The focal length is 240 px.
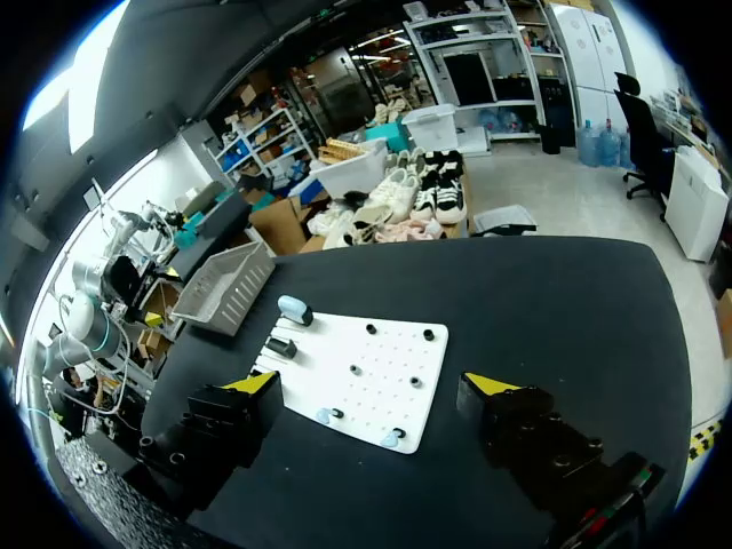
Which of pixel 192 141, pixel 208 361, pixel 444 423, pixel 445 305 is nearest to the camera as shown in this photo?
pixel 444 423

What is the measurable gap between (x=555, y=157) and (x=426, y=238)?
96.12 inches

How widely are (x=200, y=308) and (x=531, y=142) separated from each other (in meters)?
3.476

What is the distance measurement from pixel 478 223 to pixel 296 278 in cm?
137.9

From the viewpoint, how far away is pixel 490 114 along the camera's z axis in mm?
2061

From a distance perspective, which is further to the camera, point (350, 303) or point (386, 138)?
point (386, 138)

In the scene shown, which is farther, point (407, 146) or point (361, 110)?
point (361, 110)

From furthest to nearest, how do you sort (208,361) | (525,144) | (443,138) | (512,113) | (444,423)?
1. (525,144)
2. (512,113)
3. (443,138)
4. (208,361)
5. (444,423)

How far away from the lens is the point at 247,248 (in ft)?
1.909

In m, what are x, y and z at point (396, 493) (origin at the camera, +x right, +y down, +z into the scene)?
(0.026, 0.214, 0.181)

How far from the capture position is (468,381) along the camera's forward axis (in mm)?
90

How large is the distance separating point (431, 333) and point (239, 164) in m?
5.036

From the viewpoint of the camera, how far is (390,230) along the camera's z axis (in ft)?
2.670

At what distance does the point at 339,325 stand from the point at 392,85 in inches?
193.69

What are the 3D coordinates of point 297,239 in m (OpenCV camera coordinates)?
(-0.521, -0.339, 1.642)

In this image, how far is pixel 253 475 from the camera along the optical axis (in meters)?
0.238

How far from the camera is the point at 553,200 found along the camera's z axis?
1.392 meters

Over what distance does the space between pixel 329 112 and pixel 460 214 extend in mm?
3504

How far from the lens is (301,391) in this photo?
0.302 metres

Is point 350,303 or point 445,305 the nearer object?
point 445,305

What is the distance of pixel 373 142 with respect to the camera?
3.829ft

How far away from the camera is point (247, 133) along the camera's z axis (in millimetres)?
3109

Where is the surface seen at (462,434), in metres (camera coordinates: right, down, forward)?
(0.093, 0.150, 0.201)
